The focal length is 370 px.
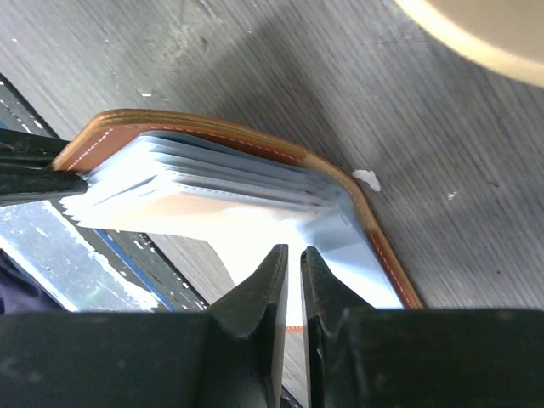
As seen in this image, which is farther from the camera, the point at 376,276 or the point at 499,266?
the point at 376,276

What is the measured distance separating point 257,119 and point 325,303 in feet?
0.25

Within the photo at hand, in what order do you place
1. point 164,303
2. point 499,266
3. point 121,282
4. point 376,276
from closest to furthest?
1. point 499,266
2. point 376,276
3. point 164,303
4. point 121,282

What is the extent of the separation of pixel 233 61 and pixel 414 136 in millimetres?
65

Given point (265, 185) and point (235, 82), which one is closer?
point (265, 185)

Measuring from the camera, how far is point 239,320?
7.4 centimetres

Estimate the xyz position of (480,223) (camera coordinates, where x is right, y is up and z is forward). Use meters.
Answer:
(0.064, -0.006, 0.107)

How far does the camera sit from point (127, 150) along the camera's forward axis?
0.319 feet

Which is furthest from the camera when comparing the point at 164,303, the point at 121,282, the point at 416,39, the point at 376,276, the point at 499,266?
the point at 121,282

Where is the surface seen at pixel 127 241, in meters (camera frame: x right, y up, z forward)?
(-0.114, -0.030, 0.301)

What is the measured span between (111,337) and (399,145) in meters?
0.10

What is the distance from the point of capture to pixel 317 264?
0.382 ft

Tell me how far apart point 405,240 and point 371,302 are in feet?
0.10

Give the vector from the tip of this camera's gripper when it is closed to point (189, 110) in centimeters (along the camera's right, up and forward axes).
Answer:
(-4.3, 5.9, 0.8)

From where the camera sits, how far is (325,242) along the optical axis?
0.13 m

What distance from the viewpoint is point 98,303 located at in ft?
1.68

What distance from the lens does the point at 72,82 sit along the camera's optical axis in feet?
0.65

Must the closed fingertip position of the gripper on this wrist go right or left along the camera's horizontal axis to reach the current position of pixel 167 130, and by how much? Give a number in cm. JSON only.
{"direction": "left", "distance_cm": 3.4}

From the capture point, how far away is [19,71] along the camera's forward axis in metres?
0.23

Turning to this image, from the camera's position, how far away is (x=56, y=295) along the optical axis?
0.68m

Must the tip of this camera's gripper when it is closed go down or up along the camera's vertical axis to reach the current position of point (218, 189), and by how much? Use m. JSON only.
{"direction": "up", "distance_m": 0.024}

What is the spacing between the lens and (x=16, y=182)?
4.09 inches

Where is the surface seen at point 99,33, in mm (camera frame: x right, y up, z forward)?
(-73, 72, 161)

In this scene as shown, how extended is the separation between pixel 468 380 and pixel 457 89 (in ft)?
0.26

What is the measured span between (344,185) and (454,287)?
0.183ft

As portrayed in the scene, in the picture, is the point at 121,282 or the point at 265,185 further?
the point at 121,282

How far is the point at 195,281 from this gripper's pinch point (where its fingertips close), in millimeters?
142
